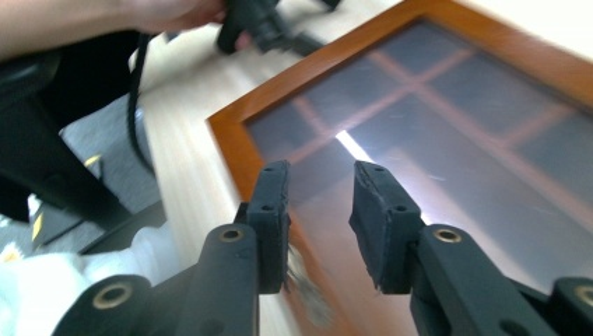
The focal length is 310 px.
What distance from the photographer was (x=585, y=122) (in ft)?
0.641

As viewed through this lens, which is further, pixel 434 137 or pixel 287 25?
pixel 287 25

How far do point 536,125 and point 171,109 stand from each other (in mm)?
342

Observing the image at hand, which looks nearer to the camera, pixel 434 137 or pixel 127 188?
pixel 434 137

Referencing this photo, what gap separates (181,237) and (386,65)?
230 mm

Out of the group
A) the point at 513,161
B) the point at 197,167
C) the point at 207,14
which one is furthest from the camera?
the point at 207,14

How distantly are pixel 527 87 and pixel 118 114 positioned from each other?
6.084 ft

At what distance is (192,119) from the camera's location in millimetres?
330

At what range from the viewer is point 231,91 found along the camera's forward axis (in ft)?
1.097

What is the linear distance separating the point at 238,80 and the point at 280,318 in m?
0.248

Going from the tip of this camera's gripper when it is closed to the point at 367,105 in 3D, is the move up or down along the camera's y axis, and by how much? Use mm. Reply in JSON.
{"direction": "up", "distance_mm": 58}

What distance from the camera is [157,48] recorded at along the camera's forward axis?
437 millimetres

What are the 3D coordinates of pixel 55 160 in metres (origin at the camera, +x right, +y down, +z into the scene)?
(-0.313, -0.010, 0.392)

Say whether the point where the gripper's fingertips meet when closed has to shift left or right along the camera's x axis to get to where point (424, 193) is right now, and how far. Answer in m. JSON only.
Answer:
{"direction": "right", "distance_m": 0.077}

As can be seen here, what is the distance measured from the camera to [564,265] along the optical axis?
0.163 metres

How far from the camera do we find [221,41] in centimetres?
35.1

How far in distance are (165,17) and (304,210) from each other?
237mm

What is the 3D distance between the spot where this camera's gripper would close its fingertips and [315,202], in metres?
0.110

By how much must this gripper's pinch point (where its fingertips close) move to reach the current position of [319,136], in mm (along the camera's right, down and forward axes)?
(10, -32, 135)

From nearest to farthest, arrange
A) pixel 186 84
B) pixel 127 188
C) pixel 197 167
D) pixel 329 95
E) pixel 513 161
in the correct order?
pixel 513 161 < pixel 329 95 < pixel 197 167 < pixel 186 84 < pixel 127 188

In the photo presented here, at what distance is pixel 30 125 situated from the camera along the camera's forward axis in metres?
0.347

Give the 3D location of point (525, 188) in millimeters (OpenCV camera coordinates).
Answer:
(142, 13, 187)

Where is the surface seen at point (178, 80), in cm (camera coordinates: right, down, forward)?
(-14.6, -10.8, 37.7)

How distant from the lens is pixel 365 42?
0.278m

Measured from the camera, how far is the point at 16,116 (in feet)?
1.088

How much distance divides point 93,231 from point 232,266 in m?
1.464
